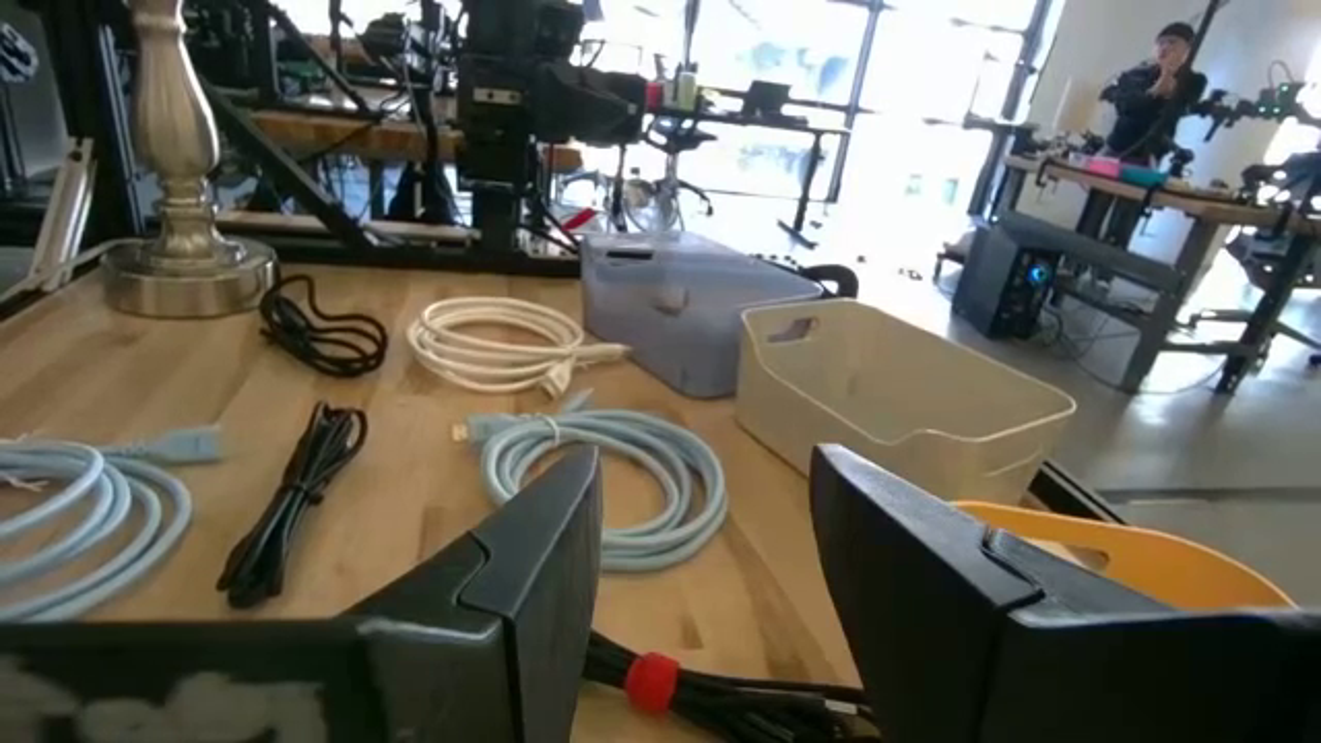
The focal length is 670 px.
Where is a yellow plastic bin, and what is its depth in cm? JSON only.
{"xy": [859, 382], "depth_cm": 55.1}
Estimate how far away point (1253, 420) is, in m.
2.811
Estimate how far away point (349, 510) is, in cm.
35.5
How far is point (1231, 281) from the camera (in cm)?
340.9
